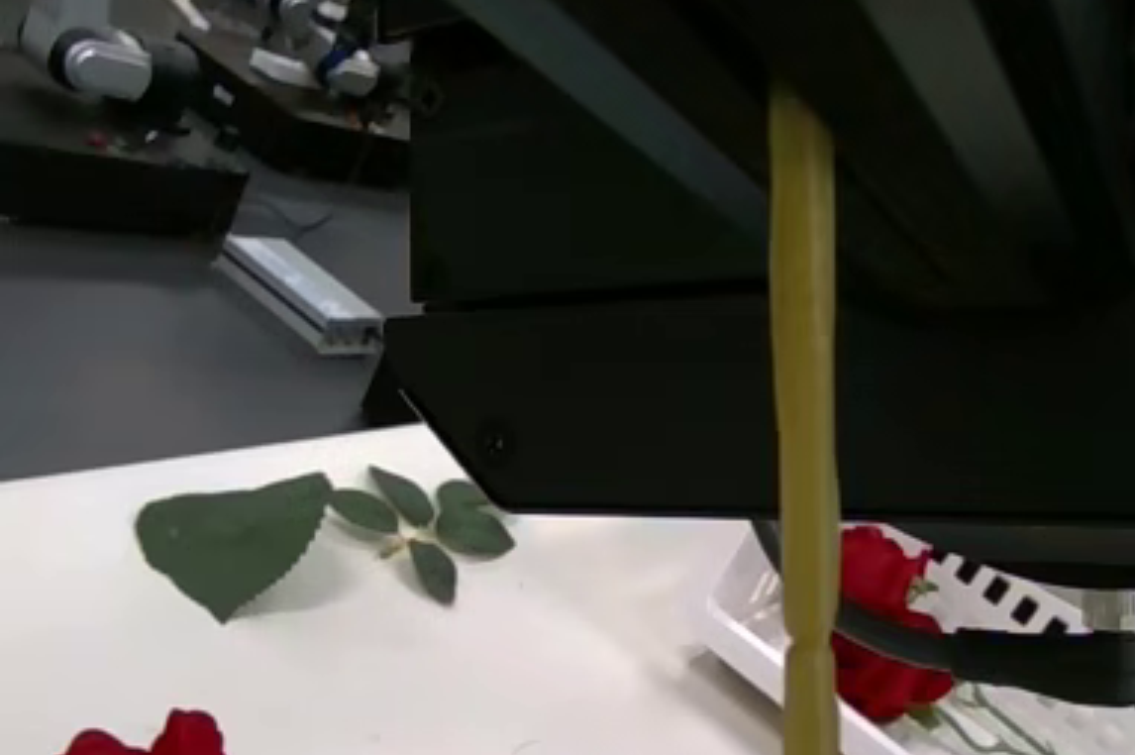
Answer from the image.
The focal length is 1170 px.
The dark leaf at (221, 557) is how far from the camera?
52.4 cm from the camera.
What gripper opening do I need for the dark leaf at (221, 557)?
Just about 6.7 cm.
